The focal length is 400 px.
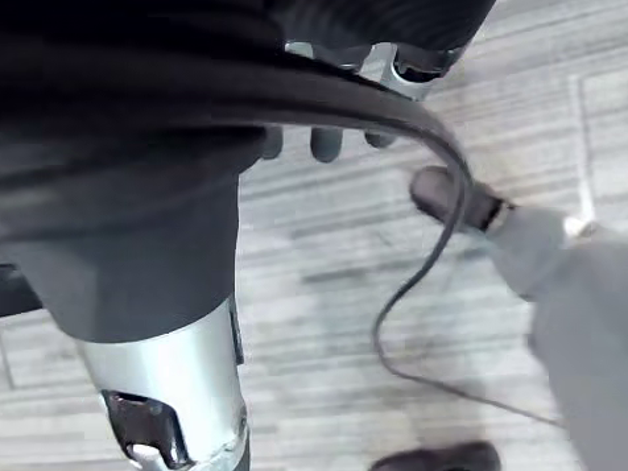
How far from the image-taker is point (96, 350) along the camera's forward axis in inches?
3.19

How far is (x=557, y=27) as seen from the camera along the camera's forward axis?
0.534 meters

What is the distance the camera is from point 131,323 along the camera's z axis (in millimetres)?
74

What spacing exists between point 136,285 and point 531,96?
59.7 cm

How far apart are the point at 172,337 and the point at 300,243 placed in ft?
1.687

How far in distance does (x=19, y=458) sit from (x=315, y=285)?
0.688 meters

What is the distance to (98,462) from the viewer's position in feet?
2.252

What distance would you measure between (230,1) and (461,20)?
9.3 centimetres

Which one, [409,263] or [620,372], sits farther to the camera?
[409,263]

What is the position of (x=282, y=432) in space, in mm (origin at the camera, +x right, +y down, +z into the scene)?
(-49, 307, 615)

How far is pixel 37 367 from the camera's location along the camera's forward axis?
2.308 ft

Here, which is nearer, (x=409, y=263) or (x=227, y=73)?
(x=227, y=73)

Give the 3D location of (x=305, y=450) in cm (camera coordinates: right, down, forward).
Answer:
(-1.3, 33.3, 61.1)

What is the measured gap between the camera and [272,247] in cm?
60.2

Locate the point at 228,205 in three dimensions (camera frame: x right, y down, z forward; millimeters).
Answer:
(-16, -6, 73)

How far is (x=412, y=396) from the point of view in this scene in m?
0.582

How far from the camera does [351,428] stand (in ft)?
1.960

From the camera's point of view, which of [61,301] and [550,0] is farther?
[550,0]

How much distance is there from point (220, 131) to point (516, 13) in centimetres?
62.0

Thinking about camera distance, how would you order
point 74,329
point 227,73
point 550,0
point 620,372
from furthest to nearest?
1. point 550,0
2. point 620,372
3. point 74,329
4. point 227,73

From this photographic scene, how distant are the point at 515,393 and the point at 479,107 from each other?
391mm

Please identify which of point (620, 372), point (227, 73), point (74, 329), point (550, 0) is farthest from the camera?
point (550, 0)

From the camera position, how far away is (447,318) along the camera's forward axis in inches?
22.40
